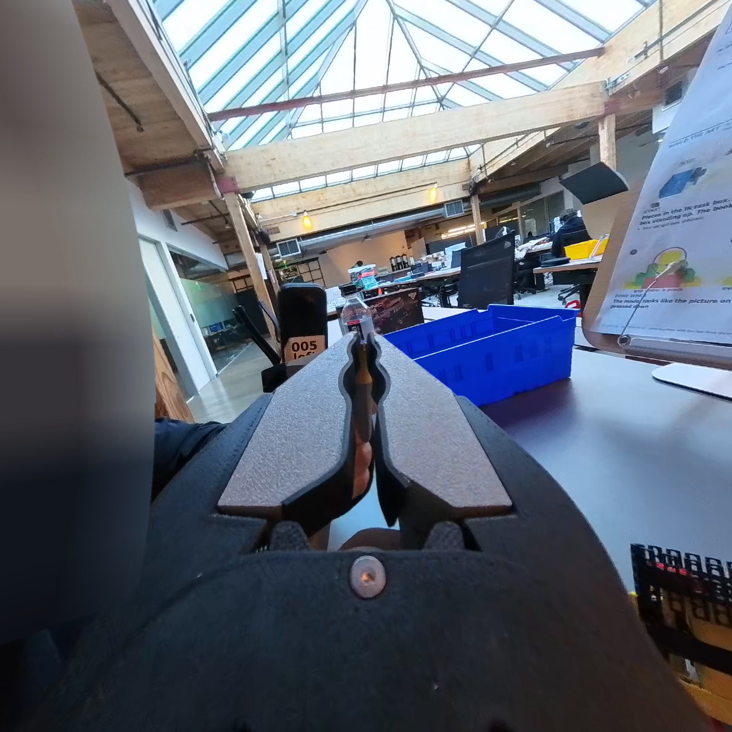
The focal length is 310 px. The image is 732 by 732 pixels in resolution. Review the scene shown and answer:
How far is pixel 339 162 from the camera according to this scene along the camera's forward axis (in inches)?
190.91

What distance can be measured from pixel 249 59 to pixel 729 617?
6390mm

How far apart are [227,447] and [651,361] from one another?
58.9 centimetres

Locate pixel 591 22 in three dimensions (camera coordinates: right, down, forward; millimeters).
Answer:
(3667, -5573, 4985)

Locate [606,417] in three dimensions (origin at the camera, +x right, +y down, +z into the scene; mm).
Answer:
(274, 59, 350)

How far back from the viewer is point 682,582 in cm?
12.7

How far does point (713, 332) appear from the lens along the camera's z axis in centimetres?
29.1

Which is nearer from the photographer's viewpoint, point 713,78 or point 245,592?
point 245,592

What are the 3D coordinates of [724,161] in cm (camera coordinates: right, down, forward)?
(36.6, -20.9, 31.4)

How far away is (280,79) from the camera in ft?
15.973

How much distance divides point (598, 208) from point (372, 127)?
428.2 centimetres

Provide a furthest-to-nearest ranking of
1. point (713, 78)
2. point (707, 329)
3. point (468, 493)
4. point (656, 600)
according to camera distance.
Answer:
point (713, 78) → point (707, 329) → point (656, 600) → point (468, 493)

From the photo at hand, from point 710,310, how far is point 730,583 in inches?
11.67

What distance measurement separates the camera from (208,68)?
4133mm

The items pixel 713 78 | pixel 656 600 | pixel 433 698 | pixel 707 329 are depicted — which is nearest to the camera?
pixel 433 698

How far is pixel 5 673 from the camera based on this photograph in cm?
21.6

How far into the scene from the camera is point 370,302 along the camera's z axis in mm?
961

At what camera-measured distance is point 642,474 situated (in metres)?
0.262

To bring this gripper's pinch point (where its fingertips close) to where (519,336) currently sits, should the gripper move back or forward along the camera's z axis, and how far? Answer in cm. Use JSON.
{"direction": "forward", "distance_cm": 26.1}

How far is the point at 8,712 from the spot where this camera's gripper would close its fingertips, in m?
0.359

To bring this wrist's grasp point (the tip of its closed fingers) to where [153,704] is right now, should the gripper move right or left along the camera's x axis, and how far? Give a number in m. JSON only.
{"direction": "left", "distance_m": 0.026}

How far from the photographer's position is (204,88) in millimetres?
4268

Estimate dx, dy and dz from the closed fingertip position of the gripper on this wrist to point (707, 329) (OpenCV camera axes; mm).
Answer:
(330, -21, 143)

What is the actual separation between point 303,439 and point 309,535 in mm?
22

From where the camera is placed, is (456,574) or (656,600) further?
(656,600)

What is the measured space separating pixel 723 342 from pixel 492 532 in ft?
1.251
